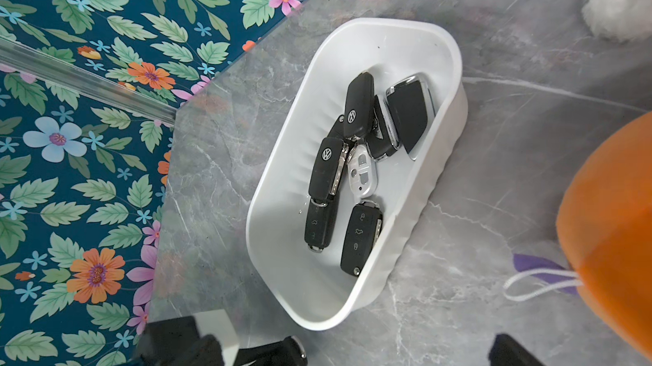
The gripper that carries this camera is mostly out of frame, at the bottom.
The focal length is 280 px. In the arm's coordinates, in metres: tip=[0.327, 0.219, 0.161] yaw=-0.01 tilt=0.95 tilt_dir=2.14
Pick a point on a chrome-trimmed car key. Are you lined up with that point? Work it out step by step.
Chrome-trimmed car key: pixel (331, 155)
Where the gripper would land, going straight down: (470, 313)
Gap right in the picture ≈ -0.110 m
Gap up in the picture ≈ 0.138 m
Picture right, in the arm's axes = (cos(yaw), sin(yaw)) = (cos(-0.01), sin(-0.01)) = (1.000, -0.010)
Picture up, in the arm's axes = (-sin(yaw), cos(yaw)) = (0.010, 1.000)
Move = gap right × picture right + gap up × picture up = -0.110 × (1.000, -0.010) + 0.138 × (0.010, 1.000) = (-0.109, 0.139) m
New position = tip + move = (0.327, 0.219) + (-0.109, 0.139) = (0.218, 0.358) m
Distance to move = √((-0.109)² + 0.139²) = 0.177 m
Lined up (within 0.02 m)? 0.177 ≥ 0.02, so no
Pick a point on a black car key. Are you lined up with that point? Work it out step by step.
Black car key: pixel (364, 225)
Where the gripper would land, going straight down: (470, 313)
Gap right in the picture ≈ -0.081 m
Gap up in the picture ≈ 0.068 m
Picture right, in the arm's axes = (cos(yaw), sin(yaw)) = (cos(-0.01), sin(-0.01)) = (1.000, -0.010)
Picture up, in the arm's axes = (-sin(yaw), cos(yaw)) = (0.010, 1.000)
Move = gap right × picture right + gap up × picture up = -0.081 × (1.000, -0.010) + 0.068 × (0.010, 1.000) = (-0.080, 0.069) m
New position = tip + move = (0.327, 0.219) + (-0.080, 0.069) = (0.247, 0.288) m
Distance to move = √((-0.080)² + 0.069²) = 0.106 m
Lined up (within 0.02 m)? 0.106 ≥ 0.02, so no
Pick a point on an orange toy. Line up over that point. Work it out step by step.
Orange toy: pixel (643, 218)
Where the gripper would land, going straight down: (470, 313)
Gap right in the picture ≈ 0.089 m
Gap up in the picture ≈ 0.043 m
Picture right, in the arm's axes = (cos(yaw), sin(yaw)) = (cos(-0.01), sin(-0.01)) = (1.000, -0.010)
Picture up, in the arm's axes = (-sin(yaw), cos(yaw)) = (0.010, 1.000)
Move = gap right × picture right + gap up × picture up = 0.089 × (1.000, -0.010) + 0.043 × (0.010, 1.000) = (0.089, 0.042) m
New position = tip + move = (0.327, 0.219) + (0.089, 0.042) = (0.416, 0.261) m
Distance to move = √(0.089² + 0.042²) = 0.098 m
Lined up to begin with (within 0.02 m)? 0.098 ≥ 0.02, so no
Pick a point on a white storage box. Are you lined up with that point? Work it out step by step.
White storage box: pixel (394, 49)
Where the gripper would land, going straight down: (470, 313)
Gap right in the picture ≈ -0.032 m
Gap up in the picture ≈ 0.216 m
Picture right, in the arm's axes = (cos(yaw), sin(yaw)) = (cos(-0.01), sin(-0.01)) = (1.000, -0.010)
Picture up, in the arm's axes = (-sin(yaw), cos(yaw)) = (0.010, 1.000)
Move = gap right × picture right + gap up × picture up = -0.032 × (1.000, -0.010) + 0.216 × (0.010, 1.000) = (-0.030, 0.216) m
New position = tip + move = (0.327, 0.219) + (-0.030, 0.216) = (0.297, 0.435) m
Distance to move = √((-0.030)² + 0.216²) = 0.218 m
Lined up (within 0.02 m)? 0.218 ≥ 0.02, so no
